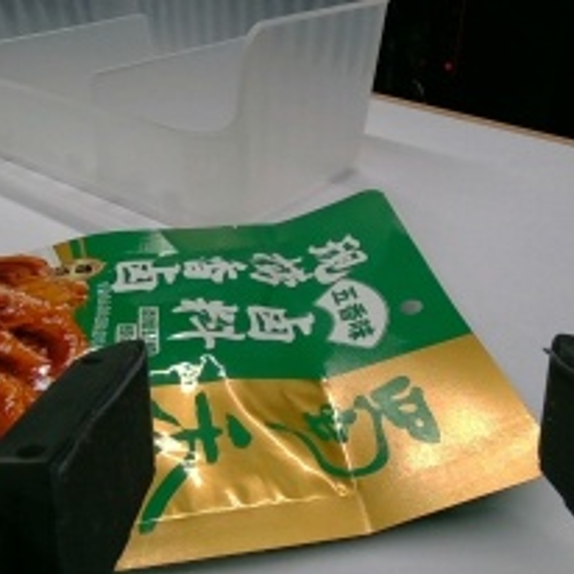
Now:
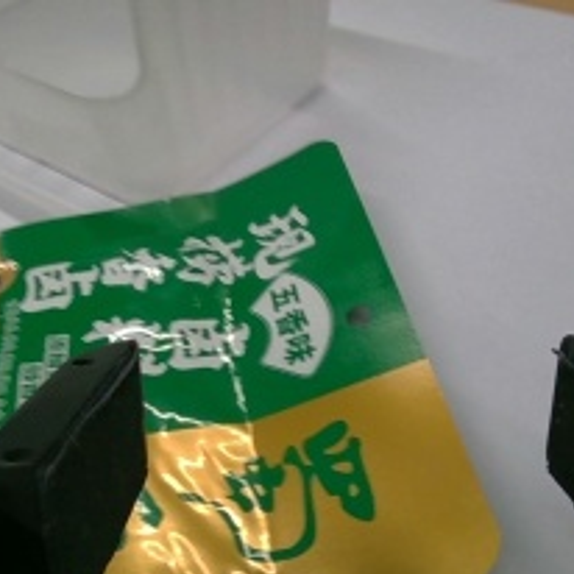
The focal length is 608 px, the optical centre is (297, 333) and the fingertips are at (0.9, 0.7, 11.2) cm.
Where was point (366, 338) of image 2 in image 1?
[419, 321]
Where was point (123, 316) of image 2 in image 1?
[206, 298]
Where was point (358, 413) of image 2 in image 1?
[417, 371]
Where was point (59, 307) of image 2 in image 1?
[146, 290]
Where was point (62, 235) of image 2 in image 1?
[144, 242]
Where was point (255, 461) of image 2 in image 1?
[328, 406]
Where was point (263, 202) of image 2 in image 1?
[320, 232]
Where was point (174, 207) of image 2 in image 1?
[241, 232]
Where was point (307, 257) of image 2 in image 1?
[362, 268]
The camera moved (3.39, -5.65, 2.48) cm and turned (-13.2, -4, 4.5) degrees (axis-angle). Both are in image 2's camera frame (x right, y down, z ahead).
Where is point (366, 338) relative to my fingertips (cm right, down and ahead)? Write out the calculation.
In image 1: (419, 321)
Lens distortion: small
With the camera's turn undone = (419, 321) rotated by (13.2, 4, -4.5) degrees = (462, 164)
Parallax in y = 164 - 338 = -174 px
Pixels from centre = 164 - 333 = -169 px
Depth = (focal length * move down - pixels from centre * move ahead) / parallax = (608 * (-5.65) - (-169) * 2.48) / (-174) = (-3435.2 - (-419.12)) / (-174) = -3016.08 / (-174) = 17.3 cm
Right of the camera = (x - centre x) * depth / focal length = (366 - 297) * 17.3 / 608 = 2.0 cm
Down from the camera = (y - centre y) * depth / focal length = (338 - 333) * 17.3 / 608 = 0.1 cm
Offset = (right, down, depth) - fingertips = (2.0, 0.1, 17.3) - (0.9, 0.7, 11.2) = (1.1, -0.6, 6.1) cm
Between the fingers? no
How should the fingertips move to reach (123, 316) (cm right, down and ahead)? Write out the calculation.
In image 1: (206, 298)
Lens distortion: small
With the camera's turn undone = (206, 298) rotated by (13.2, 4, -4.5) degrees = (238, 160)
Parallax in y = 160 - 316 = -156 px
Pixels from centre = 160 - 333 = -173 px
Depth = (focal length * move down - pixels from centre * move ahead) / parallax = (608 * (-5.65) - (-173) * 2.48) / (-156) = (-3435.2 - (-429.04)) / (-156) = -3006.16 / (-156) = 19.3 cm
Right of the camera = (x - centre x) * depth / focal length = (123 - 297) * 19.3 / 608 = -5.5 cm
Down from the camera = (y - centre y) * depth / focal length = (316 - 333) * 19.3 / 608 = -0.5 cm
Offset = (right, down, depth) - fingertips = (-5.5, -0.5, 19.3) - (0.9, 0.7, 11.2) = (-6.4, -1.2, 8.1) cm
Between the fingers? no
